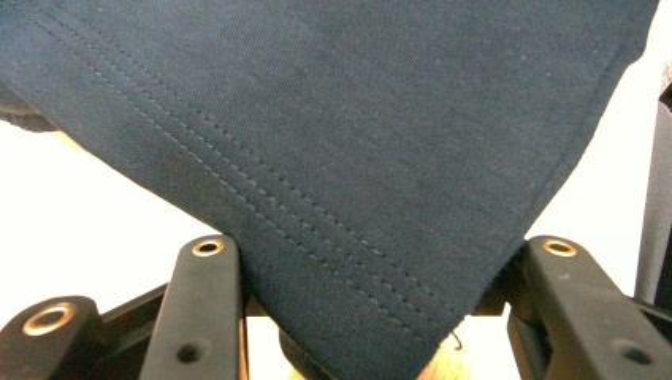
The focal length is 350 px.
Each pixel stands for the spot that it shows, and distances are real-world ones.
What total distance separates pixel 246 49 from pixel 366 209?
0.203 ft

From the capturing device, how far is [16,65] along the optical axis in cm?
9.9

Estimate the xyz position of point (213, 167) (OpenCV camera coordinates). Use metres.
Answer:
(-0.032, -0.006, 0.090)

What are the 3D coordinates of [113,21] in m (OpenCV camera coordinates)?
(-0.065, -0.050, 0.100)

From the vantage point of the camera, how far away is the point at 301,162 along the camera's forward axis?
91 millimetres

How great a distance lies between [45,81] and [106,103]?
21mm

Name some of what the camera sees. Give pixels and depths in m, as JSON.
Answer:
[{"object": "cloth", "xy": [357, 159], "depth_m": 0.089}]

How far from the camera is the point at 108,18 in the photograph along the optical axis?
0.328 feet

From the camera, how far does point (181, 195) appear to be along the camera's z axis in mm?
91

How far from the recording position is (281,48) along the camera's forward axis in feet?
0.339

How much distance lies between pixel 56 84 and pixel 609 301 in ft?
0.468

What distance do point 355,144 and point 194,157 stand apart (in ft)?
0.140

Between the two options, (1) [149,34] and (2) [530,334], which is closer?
(2) [530,334]

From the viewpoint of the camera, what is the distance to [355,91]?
94mm

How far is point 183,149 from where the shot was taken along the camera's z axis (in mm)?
91

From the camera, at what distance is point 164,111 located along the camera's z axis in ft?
0.307

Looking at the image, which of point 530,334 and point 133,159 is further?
point 133,159
